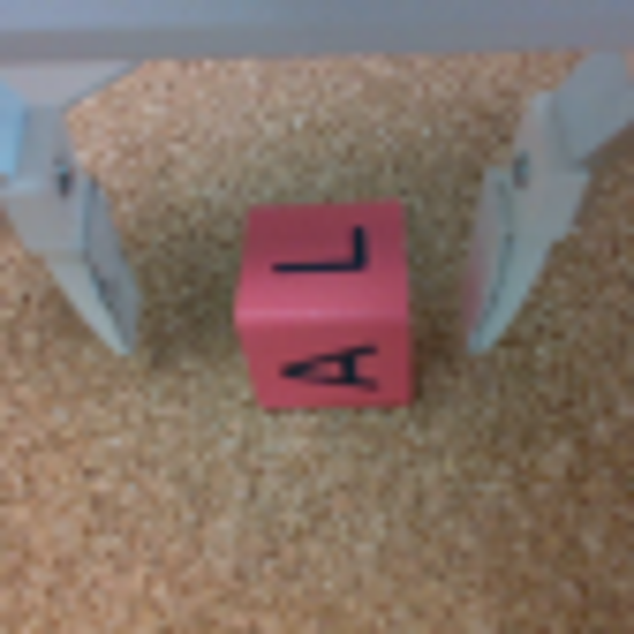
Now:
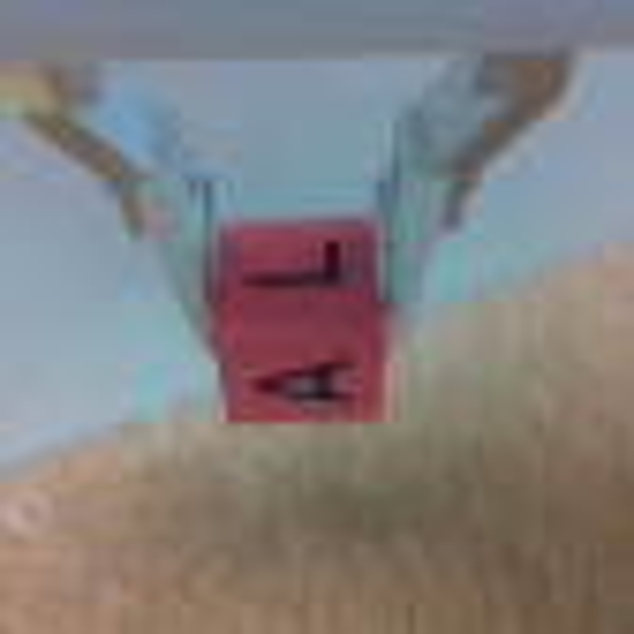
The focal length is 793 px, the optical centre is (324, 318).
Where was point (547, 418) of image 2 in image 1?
[377, 79]
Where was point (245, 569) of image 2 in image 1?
[77, 315]
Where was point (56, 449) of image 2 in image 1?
out of view
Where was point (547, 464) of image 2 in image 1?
[387, 122]
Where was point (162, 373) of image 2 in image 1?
out of view
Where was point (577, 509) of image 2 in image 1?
[427, 156]
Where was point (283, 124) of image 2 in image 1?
out of view
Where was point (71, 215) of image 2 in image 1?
out of view
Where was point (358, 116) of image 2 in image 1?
out of view
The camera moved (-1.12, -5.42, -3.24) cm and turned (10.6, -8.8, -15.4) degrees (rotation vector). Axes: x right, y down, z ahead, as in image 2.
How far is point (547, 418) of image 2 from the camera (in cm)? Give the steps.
In image 1: (377, 79)
Lens distortion: small
With the camera's turn undone = (377, 79) rotated by (-10.6, 8.8, 15.4) degrees = (539, 265)
Disparity in y = 265 − 418 = -153 px
Pixels from centre = 265 − 318 = -53 px
Depth = (focal length × move down − pixels from centre × move ahead) ÷ disparity = (793 × (-5.42) − (-53) × (-3.24)) ÷ (-153) = (-4298.06 − 171.72) ÷ (-153) = -4469.78 ÷ (-153) = 29.2 cm
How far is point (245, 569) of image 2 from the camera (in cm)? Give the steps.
In image 1: (77, 315)
Lens distortion: small
With the camera's turn undone = (77, 315) rotated by (-10.6, 8.8, 15.4) degrees = (193, 411)
Disparity in y = 411 − 569 = -158 px
Pixels from centre = 411 − 318 = 93 px
Depth = (focal length × move down − pixels from centre × move ahead) ÷ disparity = (793 × (-5.42) − 93 × (-3.24)) ÷ (-158) = (-4298.06 − (-301.32)) ÷ (-158) = -3996.74 ÷ (-158) = 25.3 cm
